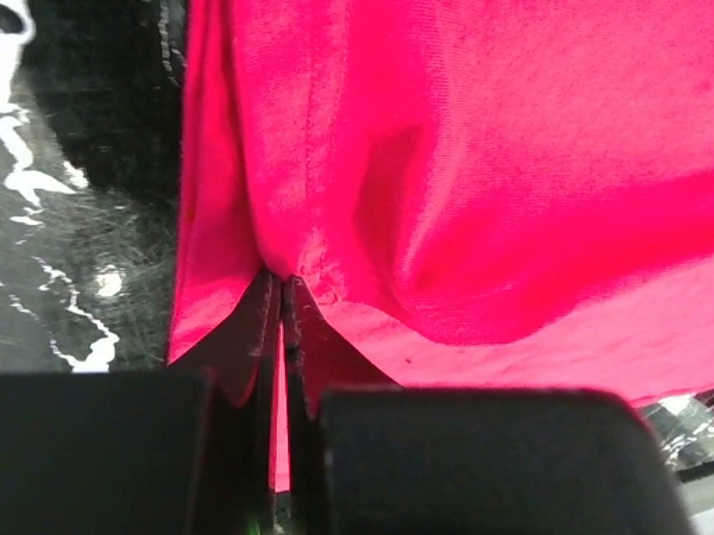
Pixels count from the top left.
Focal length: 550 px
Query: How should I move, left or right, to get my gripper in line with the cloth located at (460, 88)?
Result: Right.
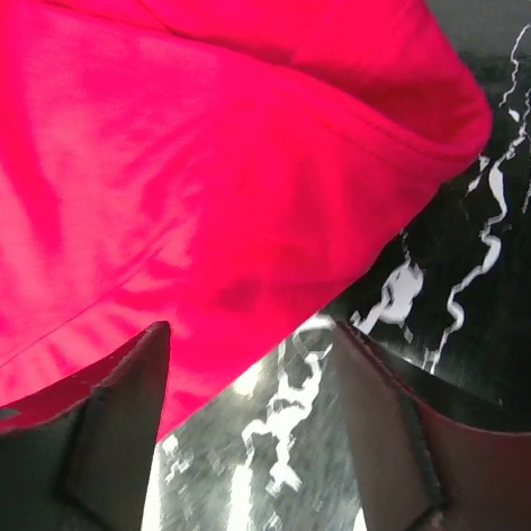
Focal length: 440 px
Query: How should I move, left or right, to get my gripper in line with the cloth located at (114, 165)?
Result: Left.
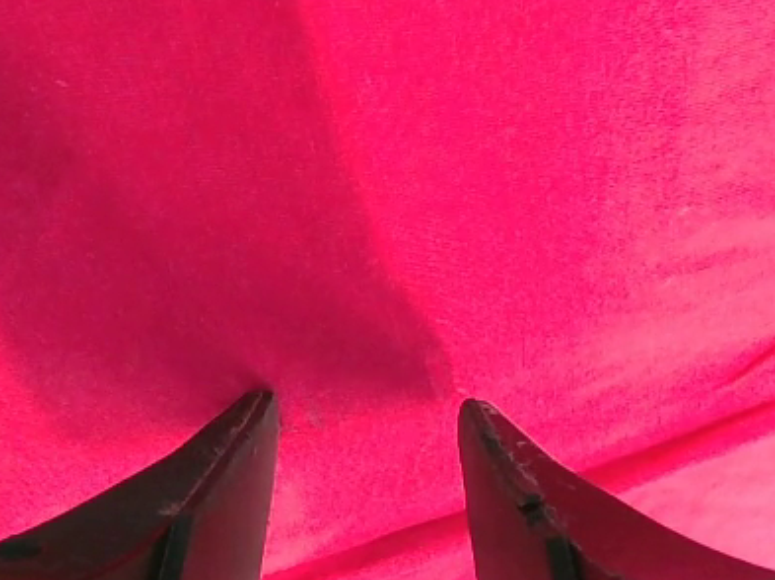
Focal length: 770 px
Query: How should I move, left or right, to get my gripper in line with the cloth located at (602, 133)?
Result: Right.
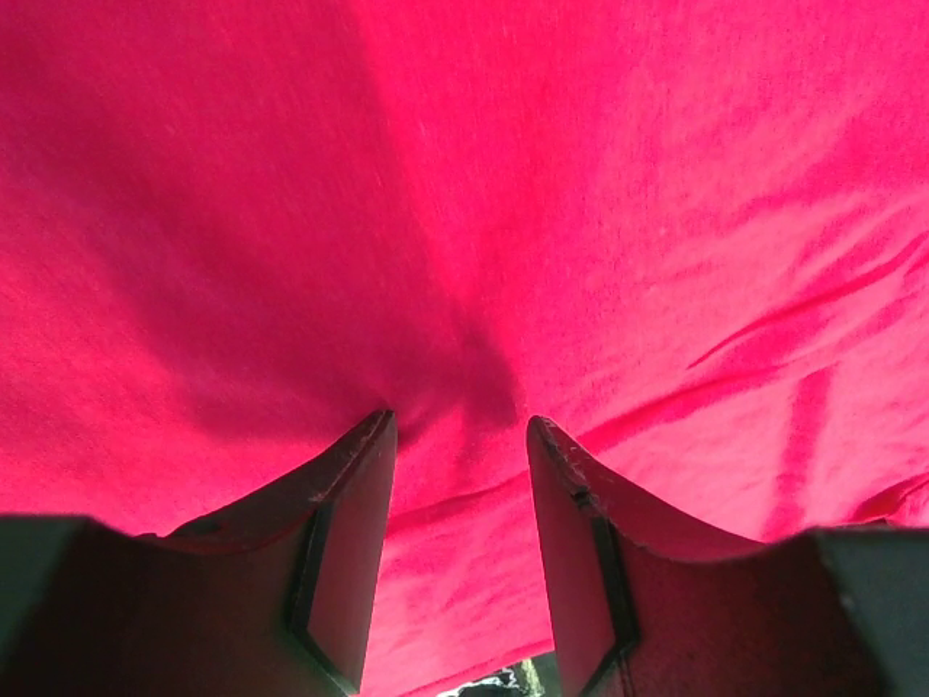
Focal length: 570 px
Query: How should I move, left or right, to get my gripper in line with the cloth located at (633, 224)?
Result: Right.
